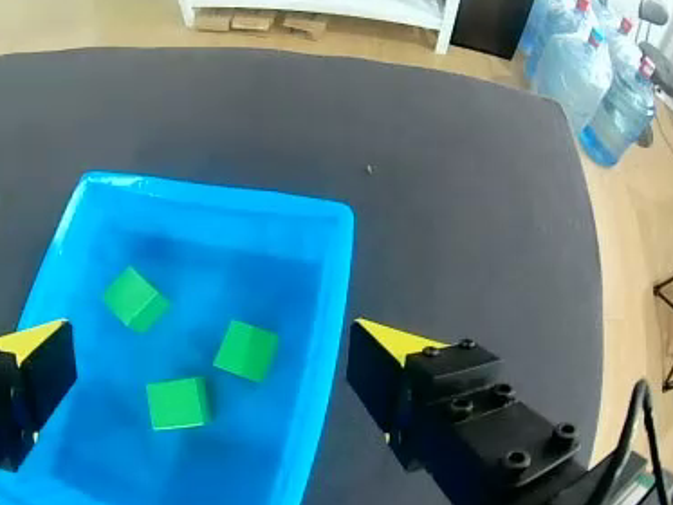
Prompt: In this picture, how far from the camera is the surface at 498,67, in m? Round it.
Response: 1.38 metres.

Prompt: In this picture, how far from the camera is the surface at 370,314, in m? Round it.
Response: 0.26 metres.

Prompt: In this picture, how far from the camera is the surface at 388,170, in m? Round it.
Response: 0.30 metres.

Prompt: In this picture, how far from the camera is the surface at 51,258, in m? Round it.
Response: 0.18 metres.

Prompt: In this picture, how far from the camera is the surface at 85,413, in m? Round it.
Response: 0.21 metres.

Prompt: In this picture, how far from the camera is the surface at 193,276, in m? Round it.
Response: 0.26 metres.

